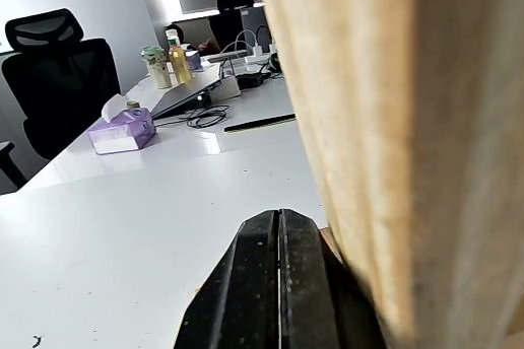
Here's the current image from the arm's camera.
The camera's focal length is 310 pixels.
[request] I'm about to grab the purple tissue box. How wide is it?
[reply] 8.0 cm
